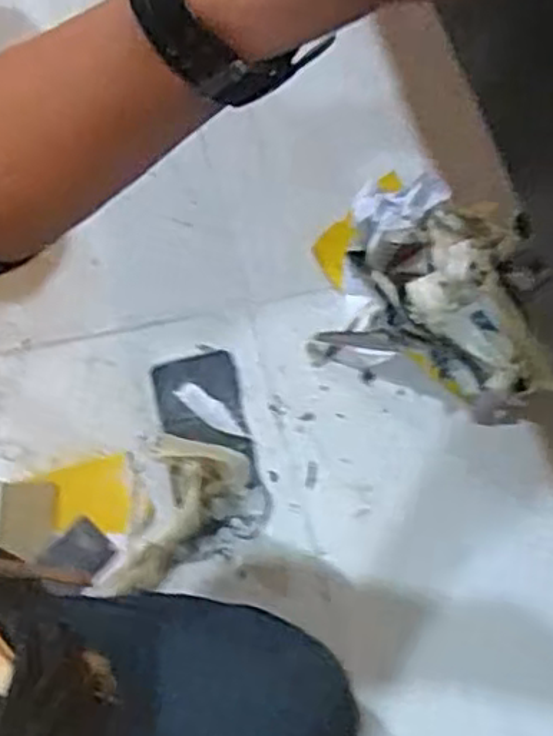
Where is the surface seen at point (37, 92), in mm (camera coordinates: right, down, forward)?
(-98, -113, 345)

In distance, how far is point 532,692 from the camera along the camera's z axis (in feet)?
2.785

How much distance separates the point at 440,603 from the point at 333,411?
22.9 cm

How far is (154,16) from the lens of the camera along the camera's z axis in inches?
11.46

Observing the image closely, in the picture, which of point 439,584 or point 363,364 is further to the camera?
point 363,364

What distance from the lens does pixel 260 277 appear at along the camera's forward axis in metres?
1.016

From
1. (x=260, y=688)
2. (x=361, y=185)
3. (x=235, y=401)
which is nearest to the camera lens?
(x=260, y=688)

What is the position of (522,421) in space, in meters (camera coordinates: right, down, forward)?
(0.269, 0.058, 0.952)

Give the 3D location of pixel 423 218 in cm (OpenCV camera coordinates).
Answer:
(15.6, -16.0, 91.4)

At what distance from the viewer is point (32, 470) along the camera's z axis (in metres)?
0.894

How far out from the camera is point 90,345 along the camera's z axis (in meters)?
0.954

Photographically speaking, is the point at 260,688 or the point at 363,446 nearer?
the point at 260,688

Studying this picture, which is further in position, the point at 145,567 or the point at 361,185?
the point at 361,185

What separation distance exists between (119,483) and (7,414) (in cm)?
14.6

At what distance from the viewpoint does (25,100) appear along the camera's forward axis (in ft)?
1.139

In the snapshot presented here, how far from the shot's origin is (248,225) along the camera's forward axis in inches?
41.15

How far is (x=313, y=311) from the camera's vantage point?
0.999 metres

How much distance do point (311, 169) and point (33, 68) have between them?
74.3 centimetres

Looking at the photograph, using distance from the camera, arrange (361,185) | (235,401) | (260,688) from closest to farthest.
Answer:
(260,688), (235,401), (361,185)

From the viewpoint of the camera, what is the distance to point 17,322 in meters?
0.958

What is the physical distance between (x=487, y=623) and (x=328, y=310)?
379 millimetres

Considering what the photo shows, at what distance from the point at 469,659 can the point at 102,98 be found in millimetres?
703

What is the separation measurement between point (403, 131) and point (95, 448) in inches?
22.03
